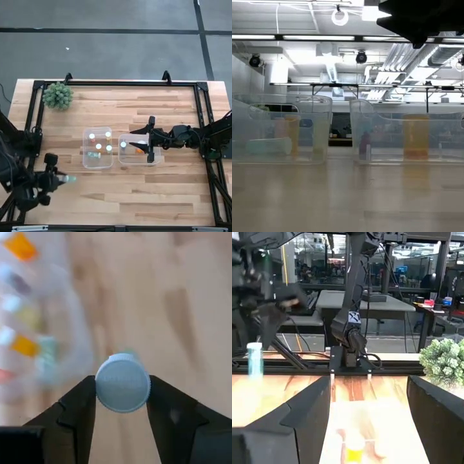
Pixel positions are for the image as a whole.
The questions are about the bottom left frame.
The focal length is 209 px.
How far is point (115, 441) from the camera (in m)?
0.252
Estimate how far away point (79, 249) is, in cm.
38.6
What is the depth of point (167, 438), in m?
0.078
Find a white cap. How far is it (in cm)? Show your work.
Position in the image: (122, 382)
Opposite edges: (117, 353), (127, 412)
Size in pixels = √((127 - 117)² + (412 - 353)²) = 60 px
Real size ≈ 2.8 cm
Depth = focal length · real size / size in pixels = 209 · 2.8 / 60 = 9.8 cm
